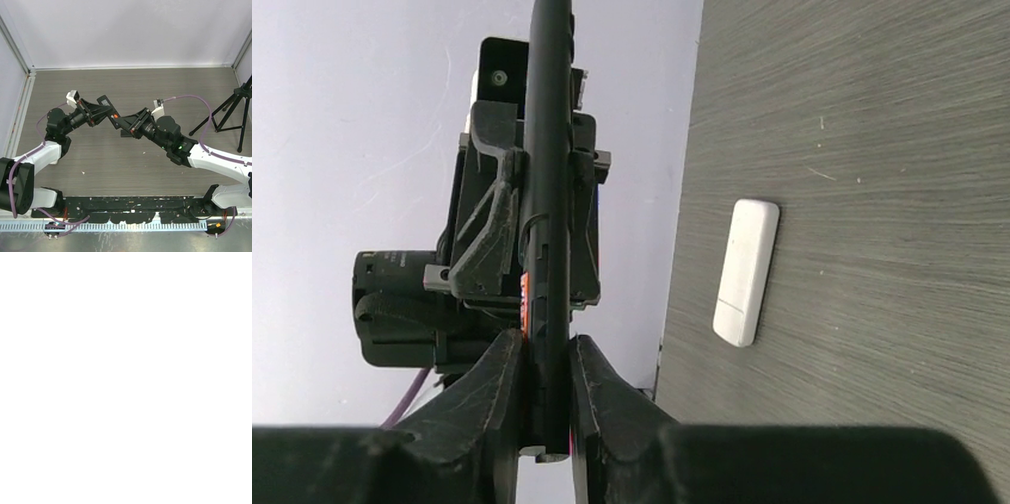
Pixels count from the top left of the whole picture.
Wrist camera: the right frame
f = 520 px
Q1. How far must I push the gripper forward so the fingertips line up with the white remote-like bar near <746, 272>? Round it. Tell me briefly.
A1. 0.23 meters or so.

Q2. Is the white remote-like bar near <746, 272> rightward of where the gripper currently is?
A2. Yes.

